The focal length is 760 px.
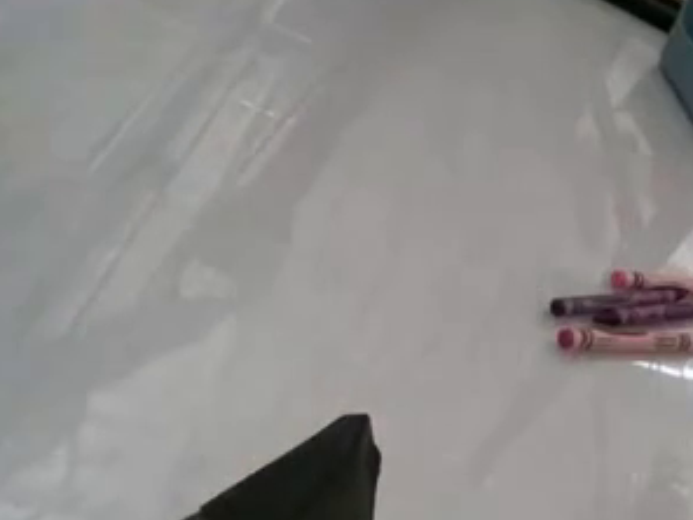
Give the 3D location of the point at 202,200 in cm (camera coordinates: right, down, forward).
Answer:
(-5.6, -2.3, 32.0)

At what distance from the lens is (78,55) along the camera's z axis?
1.186ft

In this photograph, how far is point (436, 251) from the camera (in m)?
0.351

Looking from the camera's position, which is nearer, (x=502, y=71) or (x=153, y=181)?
(x=153, y=181)

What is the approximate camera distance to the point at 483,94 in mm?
490

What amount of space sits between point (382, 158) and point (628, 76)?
1.121 feet

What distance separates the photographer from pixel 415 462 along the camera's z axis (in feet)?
0.848

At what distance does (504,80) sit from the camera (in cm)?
51.9

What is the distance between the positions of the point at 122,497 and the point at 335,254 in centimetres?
13.9

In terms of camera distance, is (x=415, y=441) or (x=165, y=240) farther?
(x=165, y=240)

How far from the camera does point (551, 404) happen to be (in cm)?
30.3

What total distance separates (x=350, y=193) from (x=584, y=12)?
45.2 cm

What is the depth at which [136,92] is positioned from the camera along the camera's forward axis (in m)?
0.357

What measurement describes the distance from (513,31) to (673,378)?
0.343m

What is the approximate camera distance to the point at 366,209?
0.354 metres

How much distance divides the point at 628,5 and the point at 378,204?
543mm

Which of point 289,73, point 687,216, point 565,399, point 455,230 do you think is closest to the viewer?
point 565,399

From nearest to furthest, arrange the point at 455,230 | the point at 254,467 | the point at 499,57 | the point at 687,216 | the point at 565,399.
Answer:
the point at 254,467 → the point at 565,399 → the point at 455,230 → the point at 687,216 → the point at 499,57

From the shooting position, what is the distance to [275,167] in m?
0.354

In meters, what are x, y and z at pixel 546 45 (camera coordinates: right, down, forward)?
(0.161, -0.171, 0.602)

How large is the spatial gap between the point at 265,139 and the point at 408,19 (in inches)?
8.29

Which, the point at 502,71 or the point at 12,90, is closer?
the point at 12,90

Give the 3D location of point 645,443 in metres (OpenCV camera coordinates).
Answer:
(0.128, 0.079, 0.305)
